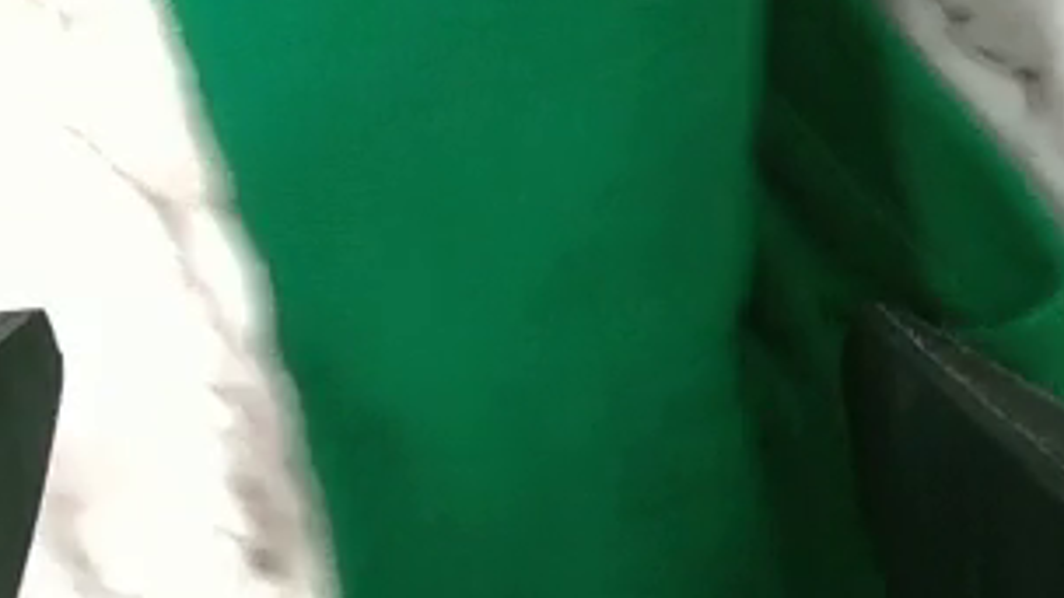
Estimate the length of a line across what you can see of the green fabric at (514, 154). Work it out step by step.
True span: about 7.6 cm
Edge pixels: (250, 231), (902, 42)
Apparent span = sqrt((902 - 250)^2 + (231 - 42)^2) = 679 px
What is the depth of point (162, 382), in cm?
26.5
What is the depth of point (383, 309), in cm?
14.4
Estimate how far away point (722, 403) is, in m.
0.137
